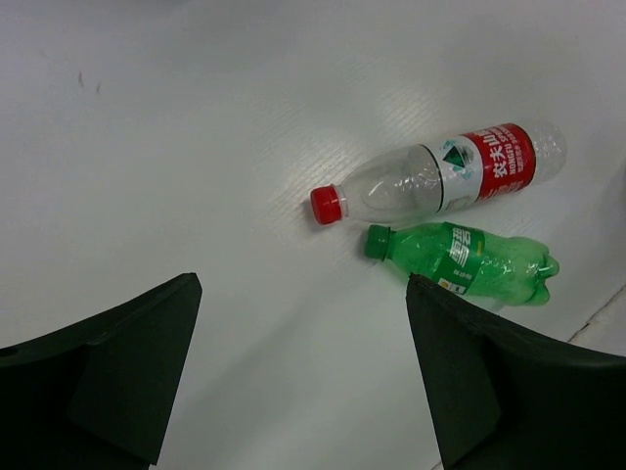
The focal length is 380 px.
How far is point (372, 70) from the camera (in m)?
0.37
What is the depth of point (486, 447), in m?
0.08
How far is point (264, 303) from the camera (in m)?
0.34
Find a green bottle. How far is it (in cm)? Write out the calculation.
Position in the image: (470, 261)
Endpoints: (366, 242), (549, 277)
Size in the image = √((549 − 366)² + (277 − 242)²) = 186 px
Actual size ≈ 15.4 cm
Distance from the camera = focal length × actual size / size in the image = 380 × 15.4 / 186 = 31.5 cm
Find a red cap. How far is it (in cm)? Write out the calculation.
Position in the image: (325, 198)
Endpoints: (322, 187), (329, 224)
Size in the image = √((329 − 322)² + (224 − 187)²) = 38 px
Actual size ≈ 3.1 cm
Distance from the camera = focal length × actual size / size in the image = 380 × 3.1 / 38 = 31.0 cm
